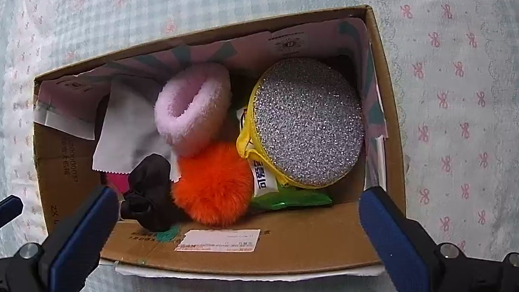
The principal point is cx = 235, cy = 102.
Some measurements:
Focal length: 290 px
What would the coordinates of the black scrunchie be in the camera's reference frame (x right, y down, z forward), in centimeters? (-8.0, 8.2, 23.6)
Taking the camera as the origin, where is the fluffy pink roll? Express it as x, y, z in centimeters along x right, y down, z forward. (-3.6, 0.0, 22.1)
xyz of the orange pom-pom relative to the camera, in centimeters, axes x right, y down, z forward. (-1.9, 6.5, 22.1)
